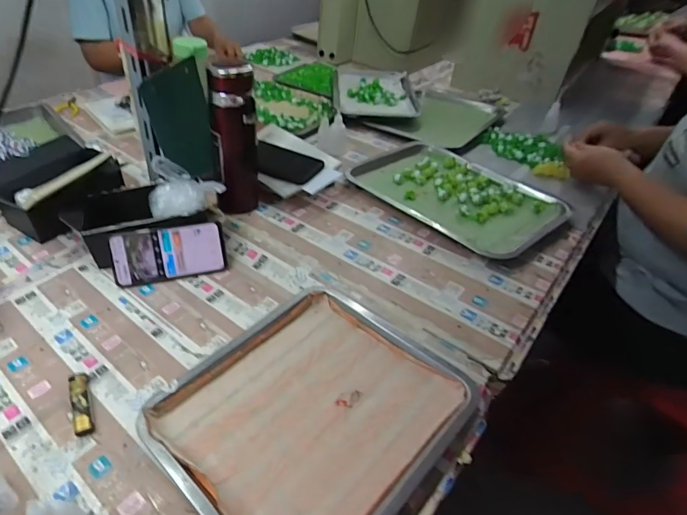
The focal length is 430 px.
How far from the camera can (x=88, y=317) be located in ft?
1.753

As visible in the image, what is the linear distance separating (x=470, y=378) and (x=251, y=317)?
28.2cm

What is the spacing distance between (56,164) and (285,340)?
49.8 centimetres

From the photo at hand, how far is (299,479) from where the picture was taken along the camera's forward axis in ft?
1.369

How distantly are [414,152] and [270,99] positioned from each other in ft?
1.385

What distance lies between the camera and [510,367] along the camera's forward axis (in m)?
0.527

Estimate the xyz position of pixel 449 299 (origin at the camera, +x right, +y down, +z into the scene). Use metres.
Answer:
(0.140, 0.058, 0.604)

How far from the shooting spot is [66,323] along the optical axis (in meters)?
0.519

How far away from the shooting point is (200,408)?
453 mm

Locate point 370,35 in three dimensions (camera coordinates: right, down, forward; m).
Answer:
(0.068, -0.627, 1.271)

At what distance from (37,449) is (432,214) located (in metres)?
0.651

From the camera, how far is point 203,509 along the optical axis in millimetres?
357

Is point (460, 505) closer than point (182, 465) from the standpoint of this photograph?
No

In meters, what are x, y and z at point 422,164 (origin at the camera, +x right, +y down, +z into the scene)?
(0.145, -0.177, 0.862)

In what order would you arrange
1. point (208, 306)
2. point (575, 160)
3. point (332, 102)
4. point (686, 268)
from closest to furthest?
point (208, 306) → point (686, 268) → point (575, 160) → point (332, 102)

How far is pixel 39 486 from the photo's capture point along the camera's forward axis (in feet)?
1.206

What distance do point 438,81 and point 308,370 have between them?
1.000 meters

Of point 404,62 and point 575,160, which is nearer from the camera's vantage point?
point 575,160

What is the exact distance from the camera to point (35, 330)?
1.649 ft

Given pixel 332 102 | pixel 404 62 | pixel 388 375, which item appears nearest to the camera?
pixel 388 375

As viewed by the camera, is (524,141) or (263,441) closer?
(263,441)

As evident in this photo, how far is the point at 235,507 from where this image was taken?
1.249 feet

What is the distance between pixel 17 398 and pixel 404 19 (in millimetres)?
1219
